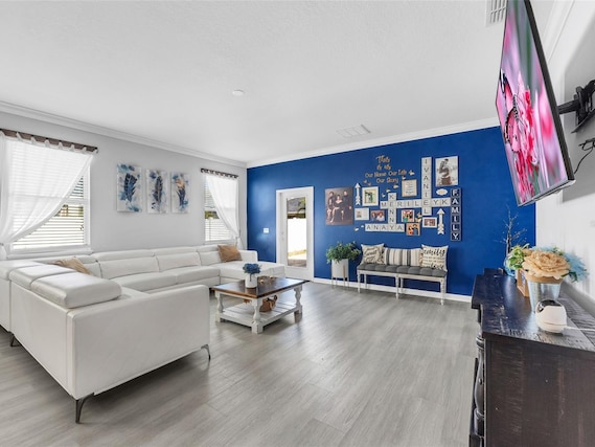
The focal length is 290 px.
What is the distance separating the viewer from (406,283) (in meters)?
5.08

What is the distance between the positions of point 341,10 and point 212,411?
2908mm

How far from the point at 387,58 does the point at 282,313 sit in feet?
9.78

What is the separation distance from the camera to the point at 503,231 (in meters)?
4.25

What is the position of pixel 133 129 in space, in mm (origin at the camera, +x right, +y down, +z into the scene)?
(-2611, -1495, 4547)

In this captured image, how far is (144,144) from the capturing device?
5061 millimetres

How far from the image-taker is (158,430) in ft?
5.64

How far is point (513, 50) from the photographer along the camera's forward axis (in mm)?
1517

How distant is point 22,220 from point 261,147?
3.79 m

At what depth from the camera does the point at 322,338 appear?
3095 millimetres

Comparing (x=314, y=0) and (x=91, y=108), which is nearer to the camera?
(x=314, y=0)

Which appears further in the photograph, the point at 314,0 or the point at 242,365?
the point at 242,365

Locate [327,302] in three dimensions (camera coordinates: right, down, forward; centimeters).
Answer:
(47, 123, 454)

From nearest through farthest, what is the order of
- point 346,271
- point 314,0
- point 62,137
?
point 314,0 < point 62,137 < point 346,271

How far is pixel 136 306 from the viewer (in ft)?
6.78

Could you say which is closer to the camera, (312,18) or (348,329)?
(312,18)

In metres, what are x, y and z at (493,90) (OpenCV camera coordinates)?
(2.25, -1.53, 3.37)

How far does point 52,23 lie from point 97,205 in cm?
289

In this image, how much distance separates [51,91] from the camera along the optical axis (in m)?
3.24

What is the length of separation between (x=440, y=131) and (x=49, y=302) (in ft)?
17.3

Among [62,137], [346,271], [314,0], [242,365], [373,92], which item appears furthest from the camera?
[346,271]

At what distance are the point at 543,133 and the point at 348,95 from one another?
8.22 feet

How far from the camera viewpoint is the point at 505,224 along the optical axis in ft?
13.9
